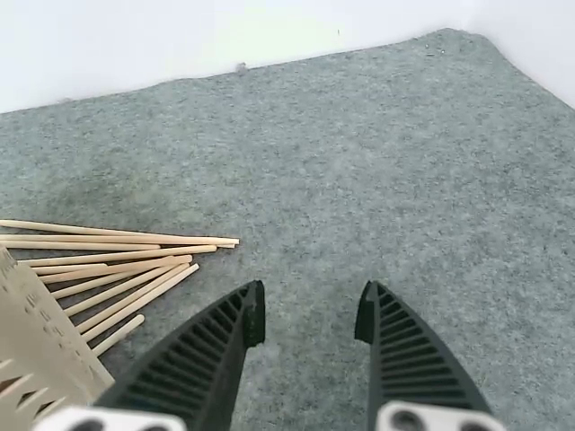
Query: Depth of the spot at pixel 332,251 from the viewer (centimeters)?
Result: About 29.4 centimeters
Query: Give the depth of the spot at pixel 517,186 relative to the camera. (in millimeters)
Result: About 326 millimeters
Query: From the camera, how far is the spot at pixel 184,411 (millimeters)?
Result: About 80 millimeters
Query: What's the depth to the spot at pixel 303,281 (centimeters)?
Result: About 28.0 centimeters
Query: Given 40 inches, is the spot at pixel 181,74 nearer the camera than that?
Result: Yep
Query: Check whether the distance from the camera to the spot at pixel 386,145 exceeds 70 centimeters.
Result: Nope
